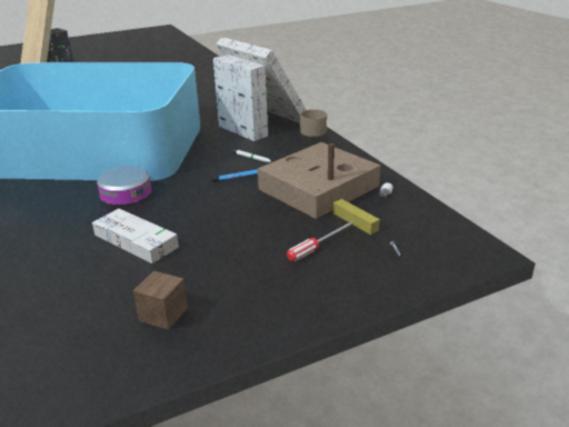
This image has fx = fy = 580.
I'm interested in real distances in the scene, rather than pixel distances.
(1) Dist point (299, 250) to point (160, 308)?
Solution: approximately 21.5 cm
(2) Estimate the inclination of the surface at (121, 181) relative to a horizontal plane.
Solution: approximately 1°
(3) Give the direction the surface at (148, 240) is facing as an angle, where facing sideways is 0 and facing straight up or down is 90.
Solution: approximately 89°
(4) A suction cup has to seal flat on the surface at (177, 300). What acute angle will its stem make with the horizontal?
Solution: approximately 0°
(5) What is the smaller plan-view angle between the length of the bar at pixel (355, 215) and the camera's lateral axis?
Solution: approximately 52°
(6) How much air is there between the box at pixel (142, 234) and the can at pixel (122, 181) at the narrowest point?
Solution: approximately 4.7 cm
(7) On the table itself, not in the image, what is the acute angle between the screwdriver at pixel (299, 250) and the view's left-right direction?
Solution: approximately 42°
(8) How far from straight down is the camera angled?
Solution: approximately 60°
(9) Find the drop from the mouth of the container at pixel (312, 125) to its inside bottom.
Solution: approximately 3.1 cm
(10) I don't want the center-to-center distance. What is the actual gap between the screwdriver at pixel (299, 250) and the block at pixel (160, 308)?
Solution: approximately 16.0 cm
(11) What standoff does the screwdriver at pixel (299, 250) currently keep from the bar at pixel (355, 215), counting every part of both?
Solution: approximately 0.6 cm
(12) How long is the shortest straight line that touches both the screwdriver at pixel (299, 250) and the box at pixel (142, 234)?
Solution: approximately 16.2 cm
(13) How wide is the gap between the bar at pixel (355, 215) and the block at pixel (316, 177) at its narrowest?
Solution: approximately 0.7 cm
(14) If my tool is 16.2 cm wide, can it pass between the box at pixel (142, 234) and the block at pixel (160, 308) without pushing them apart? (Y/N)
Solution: N
